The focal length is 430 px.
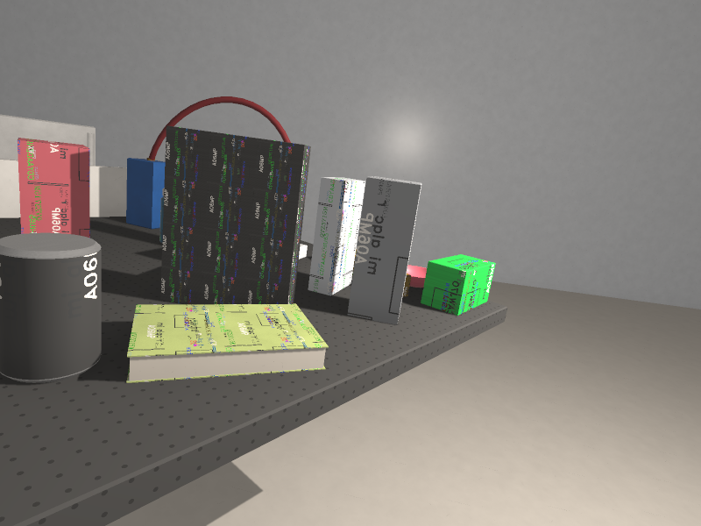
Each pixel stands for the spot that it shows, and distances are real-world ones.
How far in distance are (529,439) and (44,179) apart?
158.7cm

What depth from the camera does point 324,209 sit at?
648 millimetres

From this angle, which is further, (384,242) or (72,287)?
(384,242)

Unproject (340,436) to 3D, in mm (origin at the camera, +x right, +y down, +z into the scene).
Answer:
(-33, 558, 1396)

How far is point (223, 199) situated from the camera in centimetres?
52.2

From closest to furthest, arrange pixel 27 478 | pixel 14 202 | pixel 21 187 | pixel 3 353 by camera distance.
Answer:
pixel 27 478, pixel 3 353, pixel 21 187, pixel 14 202

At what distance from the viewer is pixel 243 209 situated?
524 mm

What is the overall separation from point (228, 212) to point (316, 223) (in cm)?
16.4

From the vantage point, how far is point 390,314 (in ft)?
1.913

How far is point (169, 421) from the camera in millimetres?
326

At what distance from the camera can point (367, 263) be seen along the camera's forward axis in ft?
1.884

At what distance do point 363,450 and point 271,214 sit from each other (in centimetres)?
104.9

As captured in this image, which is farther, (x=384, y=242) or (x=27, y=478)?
(x=384, y=242)

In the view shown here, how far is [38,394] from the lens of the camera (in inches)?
13.23

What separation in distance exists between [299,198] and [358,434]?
1.104 metres

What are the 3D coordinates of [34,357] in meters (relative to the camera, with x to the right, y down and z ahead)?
(-0.248, 0.074, 0.340)

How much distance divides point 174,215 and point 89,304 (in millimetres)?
192

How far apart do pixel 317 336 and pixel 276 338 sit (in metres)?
0.044

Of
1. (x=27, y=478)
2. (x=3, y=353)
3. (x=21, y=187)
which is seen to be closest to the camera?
(x=27, y=478)

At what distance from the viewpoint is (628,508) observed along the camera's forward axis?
4.099ft

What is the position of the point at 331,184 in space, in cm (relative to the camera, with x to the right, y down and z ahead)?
(-2.8, -11.5, 63.7)

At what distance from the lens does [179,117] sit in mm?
891
